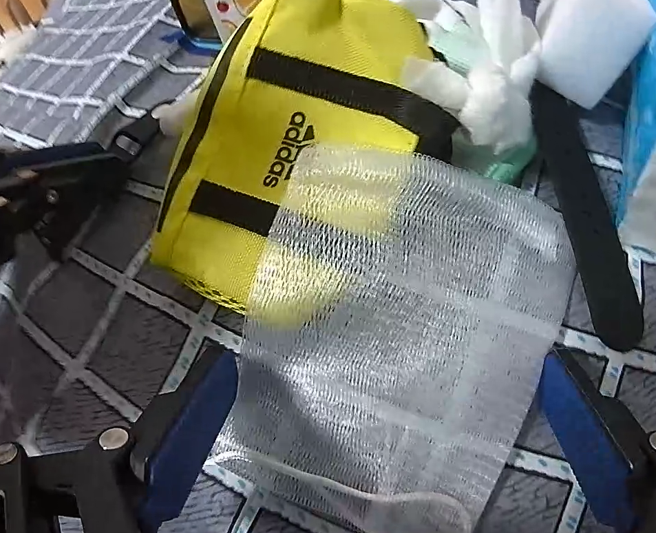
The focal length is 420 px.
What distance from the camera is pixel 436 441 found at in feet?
0.350

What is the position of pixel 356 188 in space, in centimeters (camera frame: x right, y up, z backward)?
(0.8, 2.2, -11.7)

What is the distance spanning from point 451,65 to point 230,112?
0.249 ft

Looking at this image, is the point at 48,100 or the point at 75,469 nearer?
the point at 75,469

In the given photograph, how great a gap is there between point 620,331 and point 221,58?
152 millimetres

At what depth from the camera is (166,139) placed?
183 millimetres

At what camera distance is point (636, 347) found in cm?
10.2

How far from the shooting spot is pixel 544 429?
10.2 centimetres

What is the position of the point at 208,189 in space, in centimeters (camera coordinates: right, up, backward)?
(-3.8, 2.3, -12.8)

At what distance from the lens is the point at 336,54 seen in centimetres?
12.0

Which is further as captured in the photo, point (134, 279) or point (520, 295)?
point (134, 279)

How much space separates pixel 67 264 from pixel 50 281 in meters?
0.012

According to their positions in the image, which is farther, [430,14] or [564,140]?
[430,14]

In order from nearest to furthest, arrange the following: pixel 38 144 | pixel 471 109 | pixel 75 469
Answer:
pixel 75 469 → pixel 471 109 → pixel 38 144

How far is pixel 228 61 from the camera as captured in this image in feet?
0.414

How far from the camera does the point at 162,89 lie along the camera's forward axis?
8.13 inches

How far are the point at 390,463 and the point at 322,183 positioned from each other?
0.266 ft

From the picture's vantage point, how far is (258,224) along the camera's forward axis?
122 millimetres

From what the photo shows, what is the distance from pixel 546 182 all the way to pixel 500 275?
43mm

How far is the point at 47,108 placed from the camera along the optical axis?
0.770 feet

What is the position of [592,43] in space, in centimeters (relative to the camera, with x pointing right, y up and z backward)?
(9.0, 7.7, -11.1)

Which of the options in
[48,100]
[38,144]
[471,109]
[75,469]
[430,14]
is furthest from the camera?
[48,100]

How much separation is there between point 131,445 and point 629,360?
0.132 m
